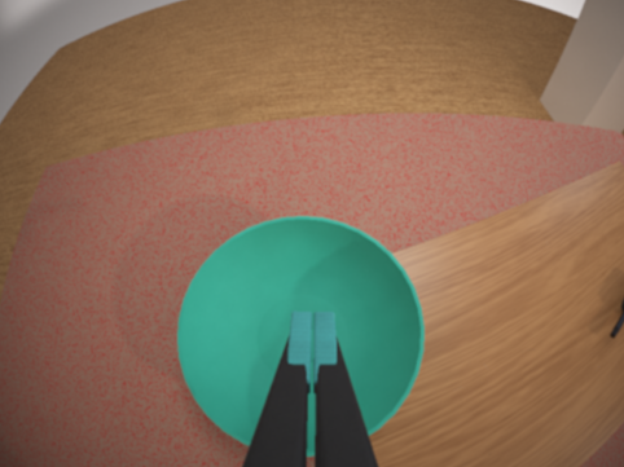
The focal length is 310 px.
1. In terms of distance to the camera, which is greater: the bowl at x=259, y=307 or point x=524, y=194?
Point x=524, y=194.
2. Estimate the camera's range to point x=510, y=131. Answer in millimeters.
~355 mm.
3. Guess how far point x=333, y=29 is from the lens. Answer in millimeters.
~2288 mm.
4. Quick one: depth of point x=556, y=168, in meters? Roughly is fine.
~0.32 m.
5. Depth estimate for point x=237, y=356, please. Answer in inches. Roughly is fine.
~9 in.
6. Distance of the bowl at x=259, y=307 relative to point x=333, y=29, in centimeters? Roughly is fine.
~276 cm.
